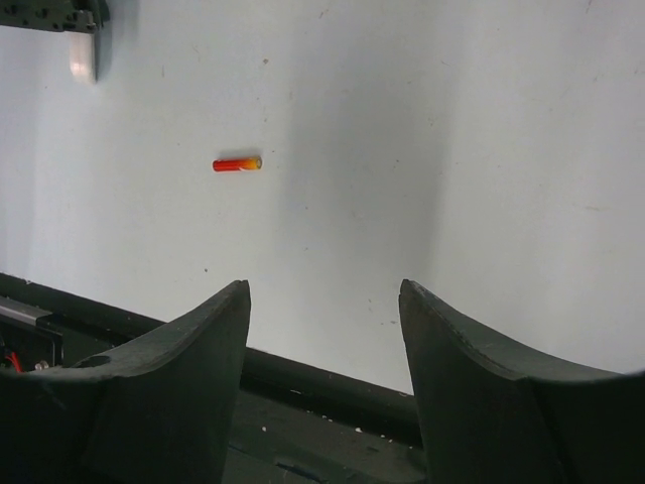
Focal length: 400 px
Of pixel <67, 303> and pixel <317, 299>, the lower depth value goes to pixel <317, 299>.
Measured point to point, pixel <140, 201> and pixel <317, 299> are 20.2 centimetres apart.
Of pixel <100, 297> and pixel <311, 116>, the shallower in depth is pixel <311, 116>.
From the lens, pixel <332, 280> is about 32.3 centimetres away.
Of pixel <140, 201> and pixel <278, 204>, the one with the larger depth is pixel <140, 201>.
